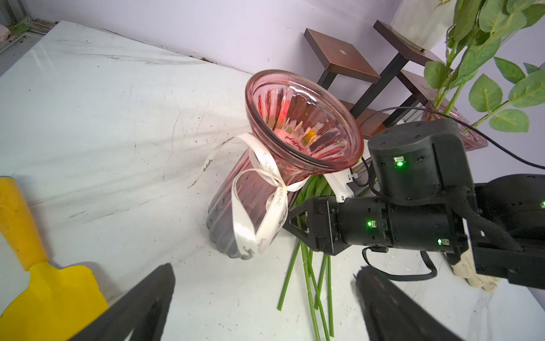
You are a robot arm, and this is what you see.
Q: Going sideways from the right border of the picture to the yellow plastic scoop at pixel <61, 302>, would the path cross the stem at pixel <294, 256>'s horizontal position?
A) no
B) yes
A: B
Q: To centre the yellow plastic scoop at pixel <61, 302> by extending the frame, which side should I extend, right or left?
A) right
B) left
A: B
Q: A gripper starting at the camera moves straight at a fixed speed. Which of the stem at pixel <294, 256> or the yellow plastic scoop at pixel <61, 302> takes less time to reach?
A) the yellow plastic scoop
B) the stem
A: A
